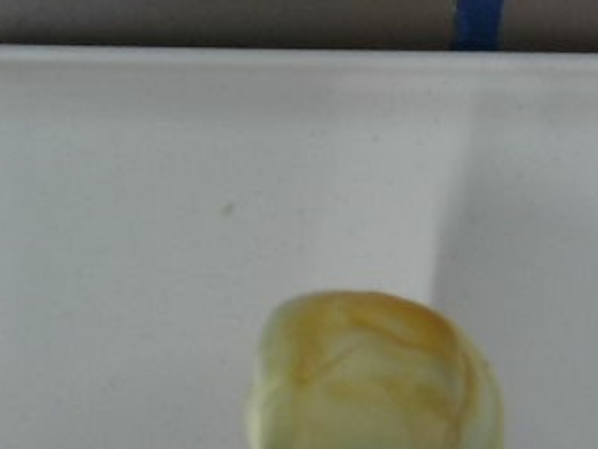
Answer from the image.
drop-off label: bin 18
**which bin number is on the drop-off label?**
The label says bin 18.

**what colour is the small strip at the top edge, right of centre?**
dark blue

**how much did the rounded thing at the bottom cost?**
can't tell from a photo

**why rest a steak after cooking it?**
Resting lets the juices settle so less runs out when you cut it.

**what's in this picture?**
A rounded, glossy object with streaky markings sits at the bottom edge on a plain pale surface, with a darker strip and a bit of something blue along the top.

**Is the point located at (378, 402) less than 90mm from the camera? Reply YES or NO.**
NO

